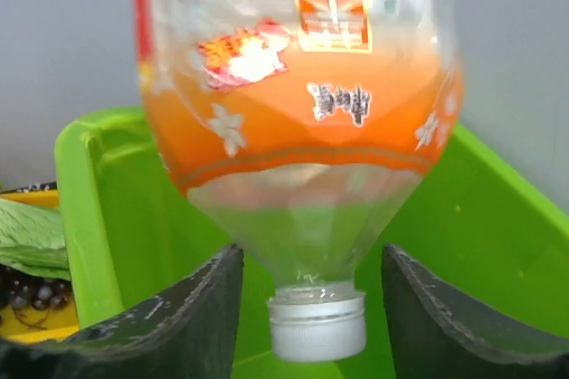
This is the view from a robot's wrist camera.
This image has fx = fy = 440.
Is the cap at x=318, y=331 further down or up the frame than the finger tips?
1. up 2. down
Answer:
2
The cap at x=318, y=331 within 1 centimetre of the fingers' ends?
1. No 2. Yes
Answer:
1
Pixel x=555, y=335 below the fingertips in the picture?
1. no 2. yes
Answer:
2
